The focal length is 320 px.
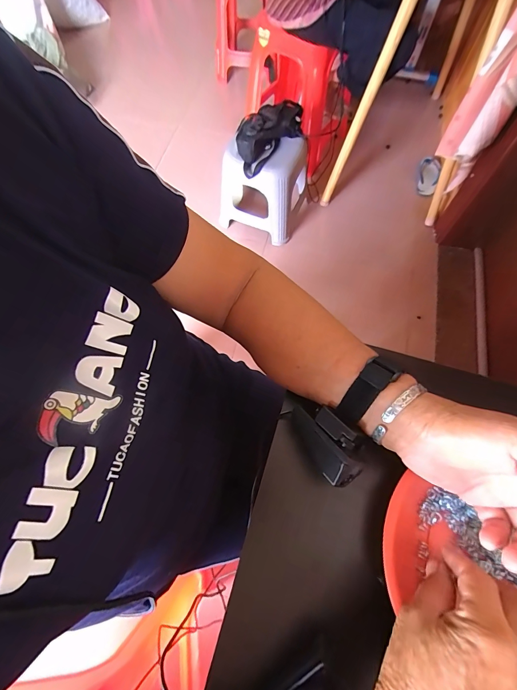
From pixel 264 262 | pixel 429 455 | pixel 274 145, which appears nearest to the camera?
pixel 429 455

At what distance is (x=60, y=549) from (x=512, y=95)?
50.98 inches

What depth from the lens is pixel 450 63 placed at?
157.6cm

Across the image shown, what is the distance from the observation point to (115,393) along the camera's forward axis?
0.718ft

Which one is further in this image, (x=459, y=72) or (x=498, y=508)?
(x=459, y=72)

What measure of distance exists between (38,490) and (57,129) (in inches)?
7.98

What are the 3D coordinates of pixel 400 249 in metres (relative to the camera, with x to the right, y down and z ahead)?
(0.680, -0.458, 1.518)

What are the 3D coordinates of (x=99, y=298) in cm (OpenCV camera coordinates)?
(-10.5, -3.1, 20.8)

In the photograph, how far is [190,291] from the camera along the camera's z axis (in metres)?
0.294

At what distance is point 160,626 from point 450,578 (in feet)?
2.008

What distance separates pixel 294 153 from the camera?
113.2 cm

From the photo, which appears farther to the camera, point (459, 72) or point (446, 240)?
point (459, 72)

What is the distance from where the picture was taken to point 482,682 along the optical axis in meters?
0.166

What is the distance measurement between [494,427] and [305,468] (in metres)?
0.175

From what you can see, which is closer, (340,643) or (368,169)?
(340,643)

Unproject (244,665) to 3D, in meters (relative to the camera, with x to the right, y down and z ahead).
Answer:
(-0.011, 0.256, 0.253)

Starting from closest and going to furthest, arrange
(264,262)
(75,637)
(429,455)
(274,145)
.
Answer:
(429,455)
(264,262)
(75,637)
(274,145)

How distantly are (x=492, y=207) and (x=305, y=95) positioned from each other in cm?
86.4

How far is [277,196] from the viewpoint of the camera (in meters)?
1.141

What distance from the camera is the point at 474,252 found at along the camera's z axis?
1339 millimetres

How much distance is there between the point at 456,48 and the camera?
4.853 ft

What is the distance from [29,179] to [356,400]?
0.841ft

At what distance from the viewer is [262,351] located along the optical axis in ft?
1.019
